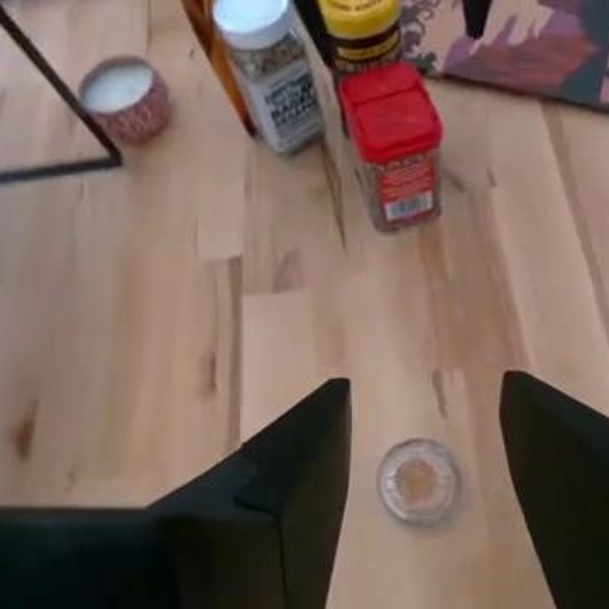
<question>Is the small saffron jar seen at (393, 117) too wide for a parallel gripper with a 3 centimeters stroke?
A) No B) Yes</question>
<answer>B</answer>
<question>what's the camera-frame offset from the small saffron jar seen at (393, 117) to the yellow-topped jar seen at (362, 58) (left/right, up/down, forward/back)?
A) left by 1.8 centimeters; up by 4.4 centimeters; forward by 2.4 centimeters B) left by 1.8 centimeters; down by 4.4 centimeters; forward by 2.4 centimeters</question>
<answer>A</answer>
